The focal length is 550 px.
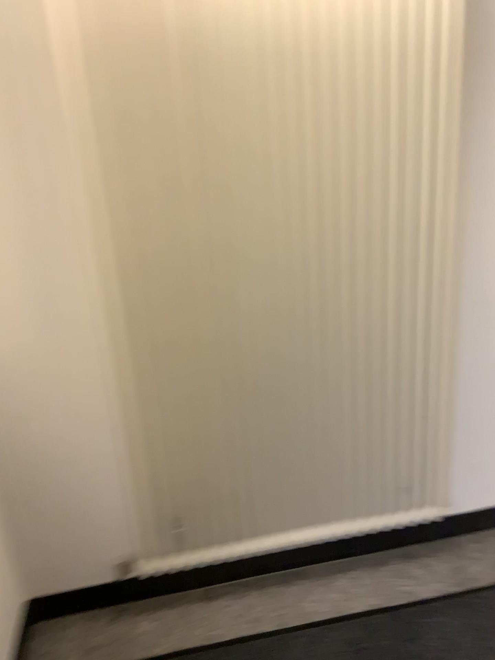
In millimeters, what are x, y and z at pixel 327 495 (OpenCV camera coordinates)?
(262, 556, 1760)

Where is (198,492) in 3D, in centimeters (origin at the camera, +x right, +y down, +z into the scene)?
(-15, 53, 169)

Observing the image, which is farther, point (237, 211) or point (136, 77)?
point (237, 211)

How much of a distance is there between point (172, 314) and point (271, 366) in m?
0.33

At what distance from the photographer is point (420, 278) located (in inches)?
62.8

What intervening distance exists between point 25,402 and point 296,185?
3.24ft

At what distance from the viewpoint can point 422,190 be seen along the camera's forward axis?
4.96 feet

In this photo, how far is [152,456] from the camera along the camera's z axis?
1.67 meters

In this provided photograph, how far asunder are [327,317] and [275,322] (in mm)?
153

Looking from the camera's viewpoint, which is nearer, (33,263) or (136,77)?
(136,77)

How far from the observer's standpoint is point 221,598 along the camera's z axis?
5.86ft

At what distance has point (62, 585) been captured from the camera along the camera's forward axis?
177 centimetres

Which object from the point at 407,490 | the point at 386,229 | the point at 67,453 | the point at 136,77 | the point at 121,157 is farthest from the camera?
the point at 407,490

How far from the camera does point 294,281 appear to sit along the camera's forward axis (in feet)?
5.08

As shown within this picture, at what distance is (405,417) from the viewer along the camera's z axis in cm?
173

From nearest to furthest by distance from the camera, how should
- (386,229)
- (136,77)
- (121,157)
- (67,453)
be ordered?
(136,77) < (121,157) < (386,229) < (67,453)

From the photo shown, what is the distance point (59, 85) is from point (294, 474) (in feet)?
4.20

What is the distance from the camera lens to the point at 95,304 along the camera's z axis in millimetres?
1537

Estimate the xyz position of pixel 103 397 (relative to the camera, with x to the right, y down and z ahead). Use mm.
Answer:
(-427, 221, 1623)

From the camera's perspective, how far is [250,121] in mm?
1379

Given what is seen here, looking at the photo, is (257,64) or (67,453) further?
(67,453)

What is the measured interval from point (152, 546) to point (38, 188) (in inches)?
44.9

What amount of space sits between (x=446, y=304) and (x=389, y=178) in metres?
0.42
